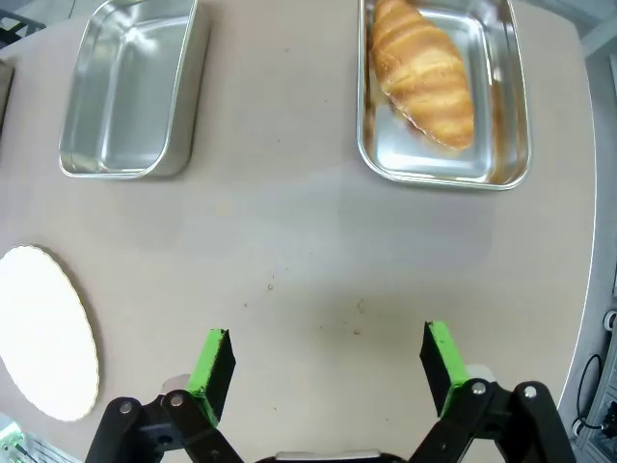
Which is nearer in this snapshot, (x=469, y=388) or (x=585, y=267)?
(x=469, y=388)

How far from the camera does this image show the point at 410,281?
10.88 inches

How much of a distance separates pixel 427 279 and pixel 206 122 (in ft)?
0.77

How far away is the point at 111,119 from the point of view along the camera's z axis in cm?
30.5

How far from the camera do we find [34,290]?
318 mm

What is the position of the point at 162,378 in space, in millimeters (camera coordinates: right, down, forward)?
(-147, 140, 309)

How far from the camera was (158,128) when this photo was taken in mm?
300

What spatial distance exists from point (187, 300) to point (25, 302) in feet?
0.79

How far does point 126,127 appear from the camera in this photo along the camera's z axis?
0.30 m

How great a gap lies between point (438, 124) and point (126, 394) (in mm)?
398

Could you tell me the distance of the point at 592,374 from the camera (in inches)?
39.74

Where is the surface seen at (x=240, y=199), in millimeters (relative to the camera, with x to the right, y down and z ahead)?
(-58, -33, 291)

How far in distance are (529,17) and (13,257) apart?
64.0 centimetres

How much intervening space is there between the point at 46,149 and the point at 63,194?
67 mm

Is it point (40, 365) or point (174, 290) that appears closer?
point (174, 290)

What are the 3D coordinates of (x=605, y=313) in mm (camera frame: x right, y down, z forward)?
(1186, 301, 1003)

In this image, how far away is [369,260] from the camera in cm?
28.0

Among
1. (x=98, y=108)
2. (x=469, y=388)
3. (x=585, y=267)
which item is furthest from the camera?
(x=98, y=108)

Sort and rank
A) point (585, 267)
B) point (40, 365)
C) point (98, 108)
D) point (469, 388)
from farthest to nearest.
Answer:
point (40, 365), point (98, 108), point (585, 267), point (469, 388)

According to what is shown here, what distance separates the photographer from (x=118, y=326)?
313mm

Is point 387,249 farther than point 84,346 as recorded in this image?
No

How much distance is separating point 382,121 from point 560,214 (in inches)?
7.23

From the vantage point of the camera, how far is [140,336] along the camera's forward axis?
31.0 cm
